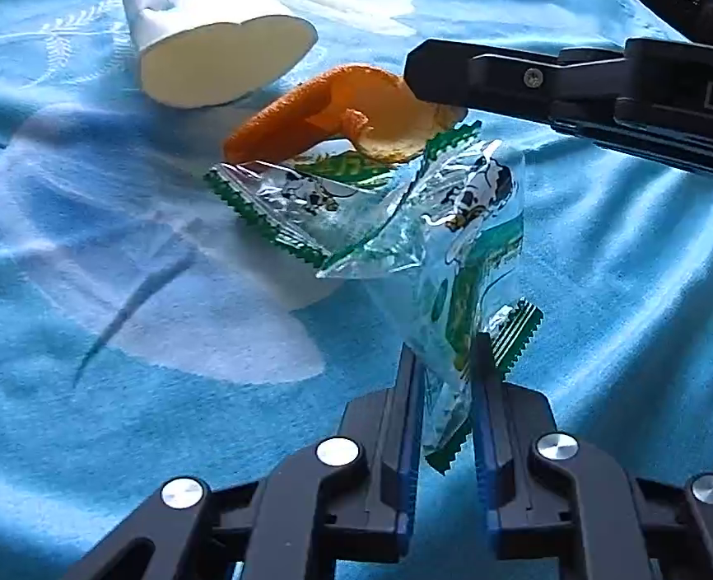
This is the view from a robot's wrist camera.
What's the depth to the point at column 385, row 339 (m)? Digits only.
0.162
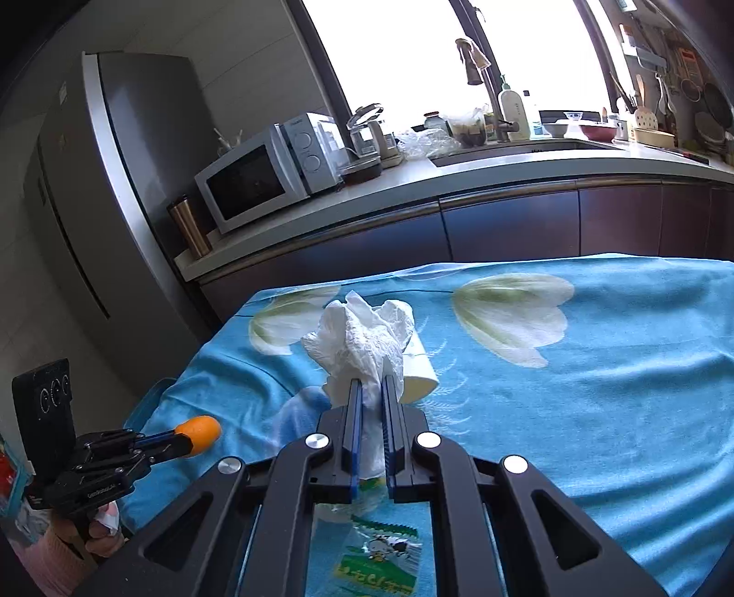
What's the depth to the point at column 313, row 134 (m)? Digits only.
0.659
